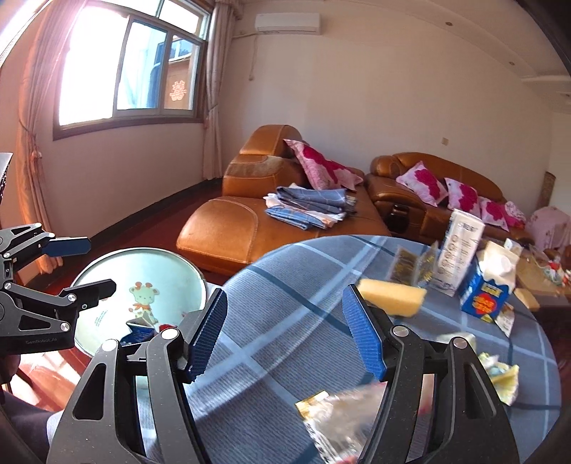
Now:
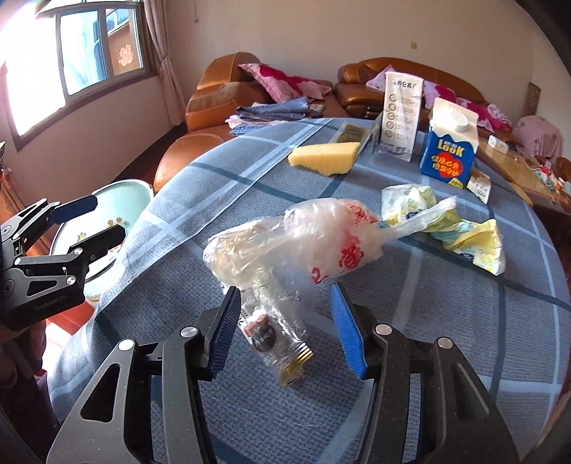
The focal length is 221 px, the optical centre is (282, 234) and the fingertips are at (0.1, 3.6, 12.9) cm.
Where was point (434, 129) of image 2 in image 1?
[483, 274]
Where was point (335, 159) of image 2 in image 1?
[403, 304]
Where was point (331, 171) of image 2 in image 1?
[395, 313]
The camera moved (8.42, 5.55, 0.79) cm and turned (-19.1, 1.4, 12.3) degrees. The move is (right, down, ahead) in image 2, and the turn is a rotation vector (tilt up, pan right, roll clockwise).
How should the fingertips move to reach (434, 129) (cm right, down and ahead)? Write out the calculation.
Match in image 1: (483, 274)
Lens distortion: too large to triangulate
Depth: about 20.3 cm
Right of the camera: about 18.9 cm
Down from the camera: about -13.0 cm
Offset = (right, down, depth) - fingertips = (18.9, -13.0, 20.3) - (0.1, 3.6, 12.9) = (18.8, -16.6, 7.4) cm
Between the fingers? no
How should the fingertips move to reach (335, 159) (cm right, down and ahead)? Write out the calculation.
Match in image 1: (403, 304)
Lens distortion: too large to triangulate
Depth: about 22.5 cm
Right of the camera: about 5.8 cm
Down from the camera: about -8.1 cm
Offset = (right, down, depth) - fingertips = (5.8, -8.1, 22.5) - (0.1, 3.6, 12.9) = (5.7, -11.7, 9.6) cm
Between the fingers? no
